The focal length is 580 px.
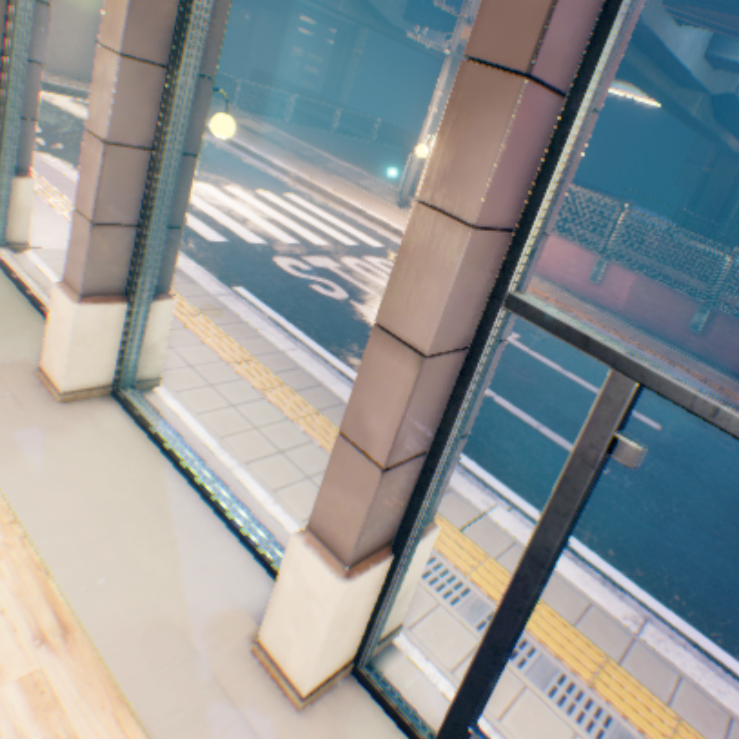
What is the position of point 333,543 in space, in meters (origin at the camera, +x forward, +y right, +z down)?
(2.92, -0.15, 0.80)

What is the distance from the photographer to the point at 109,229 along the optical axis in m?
4.27

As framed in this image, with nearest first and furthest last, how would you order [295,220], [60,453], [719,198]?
1. [60,453]
2. [295,220]
3. [719,198]

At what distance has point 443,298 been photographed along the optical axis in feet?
7.42

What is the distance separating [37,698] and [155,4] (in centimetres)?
378

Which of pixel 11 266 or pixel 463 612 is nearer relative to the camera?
pixel 463 612

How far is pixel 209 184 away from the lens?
41.4ft

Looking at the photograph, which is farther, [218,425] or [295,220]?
[295,220]

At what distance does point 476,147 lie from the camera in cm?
205

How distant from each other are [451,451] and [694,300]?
10760 mm

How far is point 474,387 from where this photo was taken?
2.64 meters

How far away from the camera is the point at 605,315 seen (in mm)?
11990

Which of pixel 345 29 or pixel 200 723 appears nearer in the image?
pixel 200 723

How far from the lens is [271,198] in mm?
13122

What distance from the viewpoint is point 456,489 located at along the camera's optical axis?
512 cm

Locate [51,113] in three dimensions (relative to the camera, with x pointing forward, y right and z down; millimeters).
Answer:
(13984, -7300, -6047)

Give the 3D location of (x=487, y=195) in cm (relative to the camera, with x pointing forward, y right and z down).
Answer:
(207, 45, -66)

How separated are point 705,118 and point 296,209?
25.4 metres

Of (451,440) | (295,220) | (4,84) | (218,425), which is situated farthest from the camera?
(295,220)

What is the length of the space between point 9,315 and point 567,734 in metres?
5.44

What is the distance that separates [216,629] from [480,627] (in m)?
1.61

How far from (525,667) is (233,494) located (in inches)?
85.9

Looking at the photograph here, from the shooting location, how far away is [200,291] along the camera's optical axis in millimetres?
7187
